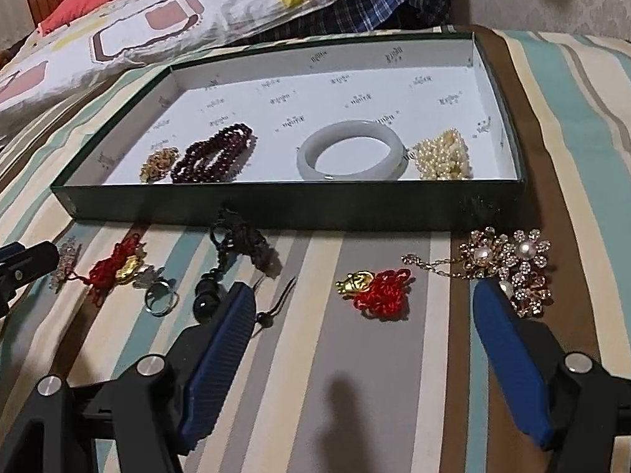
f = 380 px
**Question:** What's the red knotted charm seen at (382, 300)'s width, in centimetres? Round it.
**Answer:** approximately 2 centimeters

